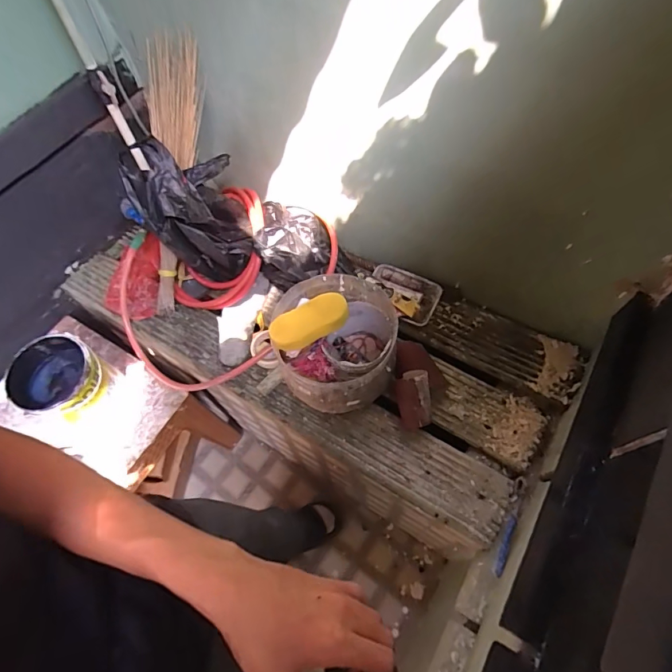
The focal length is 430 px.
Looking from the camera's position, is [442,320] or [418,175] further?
[442,320]

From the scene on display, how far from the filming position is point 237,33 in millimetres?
874

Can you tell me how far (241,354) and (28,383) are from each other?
47.8cm

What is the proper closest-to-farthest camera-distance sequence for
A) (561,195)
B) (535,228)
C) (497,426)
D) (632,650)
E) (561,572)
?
(632,650) < (561,572) < (561,195) < (535,228) < (497,426)

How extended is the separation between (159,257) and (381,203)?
594 millimetres

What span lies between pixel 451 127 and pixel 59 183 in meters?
0.901

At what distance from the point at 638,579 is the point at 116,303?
113.0 centimetres

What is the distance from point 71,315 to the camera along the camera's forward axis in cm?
120.5

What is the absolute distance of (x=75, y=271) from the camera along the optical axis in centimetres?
116.4

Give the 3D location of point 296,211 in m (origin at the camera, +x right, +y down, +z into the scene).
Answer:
(-0.100, -0.317, 1.107)

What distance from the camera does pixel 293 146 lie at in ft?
3.196

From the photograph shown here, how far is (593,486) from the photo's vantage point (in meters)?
0.621

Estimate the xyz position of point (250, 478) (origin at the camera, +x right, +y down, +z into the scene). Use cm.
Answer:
(-28.3, 47.1, 142.7)

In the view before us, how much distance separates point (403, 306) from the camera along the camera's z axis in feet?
3.277

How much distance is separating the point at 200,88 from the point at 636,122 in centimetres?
79.9

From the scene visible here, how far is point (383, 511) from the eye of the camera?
134.6 cm

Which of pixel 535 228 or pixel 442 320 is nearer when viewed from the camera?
pixel 535 228

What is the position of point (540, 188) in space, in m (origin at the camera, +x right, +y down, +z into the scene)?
(0.346, -0.250, 0.735)

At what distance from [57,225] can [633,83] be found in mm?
1193

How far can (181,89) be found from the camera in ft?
3.177

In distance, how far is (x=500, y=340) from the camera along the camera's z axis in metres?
1.000

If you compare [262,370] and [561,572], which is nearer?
[561,572]

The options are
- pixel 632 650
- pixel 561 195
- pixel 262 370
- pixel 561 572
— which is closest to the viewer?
pixel 632 650
